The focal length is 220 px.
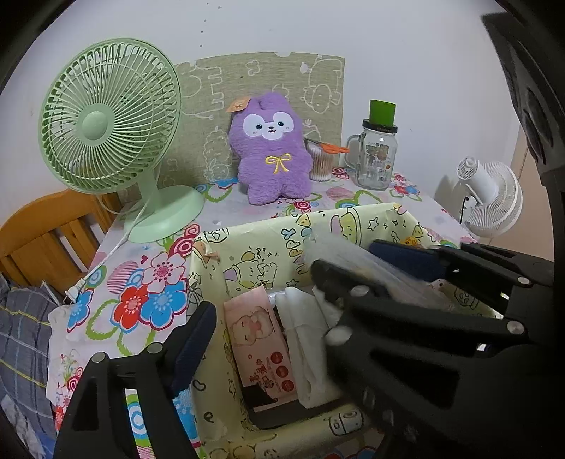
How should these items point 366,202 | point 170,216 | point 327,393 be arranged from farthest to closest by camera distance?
point 366,202, point 170,216, point 327,393

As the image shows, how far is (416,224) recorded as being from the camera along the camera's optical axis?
171 mm

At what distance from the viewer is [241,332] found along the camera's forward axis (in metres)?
0.152

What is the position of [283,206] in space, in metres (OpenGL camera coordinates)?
(-0.003, 0.070, -0.373)

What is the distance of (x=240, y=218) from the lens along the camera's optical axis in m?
0.349

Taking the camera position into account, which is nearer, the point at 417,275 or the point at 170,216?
the point at 417,275

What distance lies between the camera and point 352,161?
422 mm

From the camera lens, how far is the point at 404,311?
62 mm

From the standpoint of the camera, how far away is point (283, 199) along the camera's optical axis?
0.390 meters

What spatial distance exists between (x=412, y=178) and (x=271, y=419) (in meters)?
0.724

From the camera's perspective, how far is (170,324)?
20.7cm

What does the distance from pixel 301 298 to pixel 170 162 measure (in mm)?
429

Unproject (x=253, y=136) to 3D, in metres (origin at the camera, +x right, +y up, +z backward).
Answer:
(-0.054, 0.188, -0.334)

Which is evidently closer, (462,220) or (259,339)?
(259,339)

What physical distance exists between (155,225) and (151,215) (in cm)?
3.1

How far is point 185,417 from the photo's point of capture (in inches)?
5.22

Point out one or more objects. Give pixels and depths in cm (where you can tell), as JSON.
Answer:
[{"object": "clear plastic packet", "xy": [339, 254]}, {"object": "yellow cartoon-print box", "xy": [283, 230], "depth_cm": 17.2}, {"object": "white fan", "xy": [491, 198]}]

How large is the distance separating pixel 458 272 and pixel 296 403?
0.427 feet
